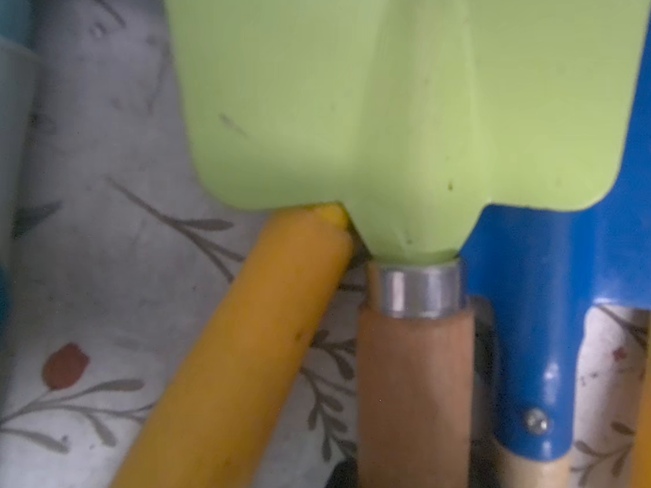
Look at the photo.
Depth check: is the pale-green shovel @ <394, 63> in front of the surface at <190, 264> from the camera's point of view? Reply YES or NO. YES
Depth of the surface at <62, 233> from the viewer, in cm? around 9.1 centimetres
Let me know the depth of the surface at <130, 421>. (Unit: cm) around 9.7 centimetres
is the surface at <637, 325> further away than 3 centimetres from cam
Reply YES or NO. YES
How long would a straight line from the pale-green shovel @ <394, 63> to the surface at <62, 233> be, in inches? around 2.9 inches
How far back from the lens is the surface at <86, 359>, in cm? around 9.5 centimetres
